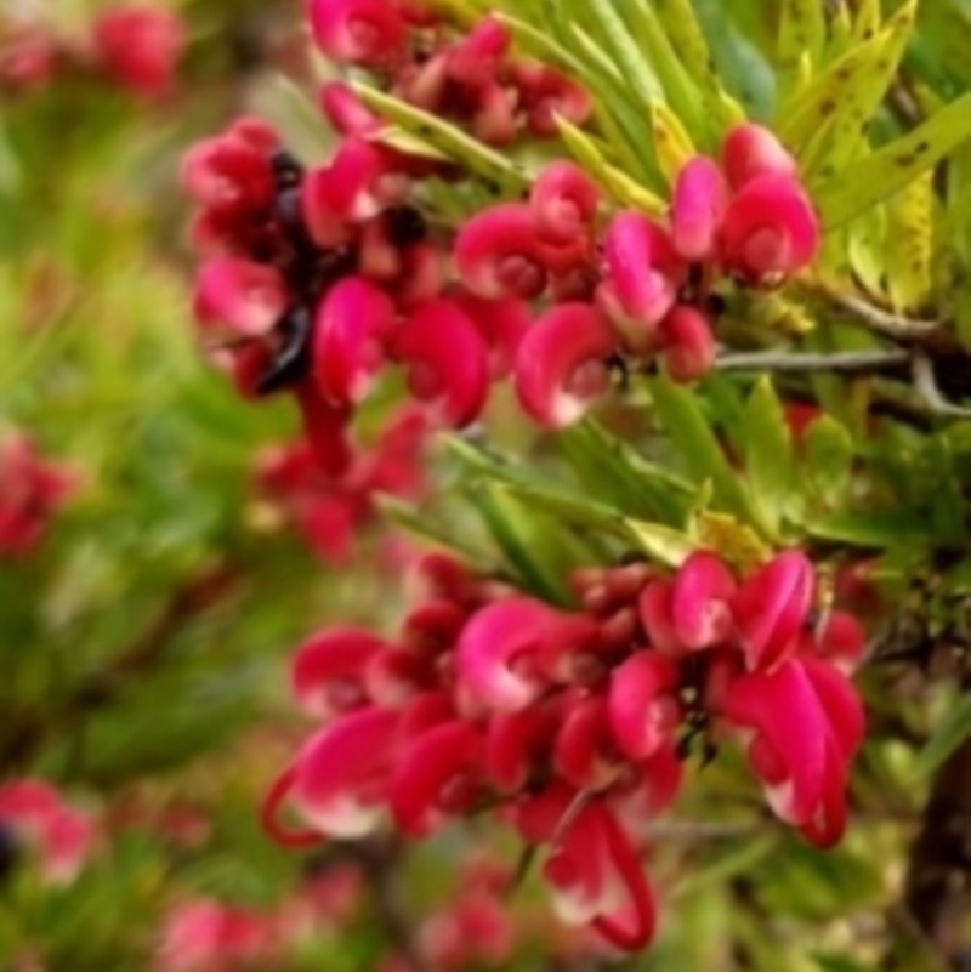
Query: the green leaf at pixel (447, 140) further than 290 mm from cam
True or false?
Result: true
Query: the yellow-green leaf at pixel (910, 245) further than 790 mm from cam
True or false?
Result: false
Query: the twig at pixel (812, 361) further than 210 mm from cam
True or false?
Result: true
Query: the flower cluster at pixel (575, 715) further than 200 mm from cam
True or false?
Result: true
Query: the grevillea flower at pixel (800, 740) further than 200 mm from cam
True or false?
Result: true
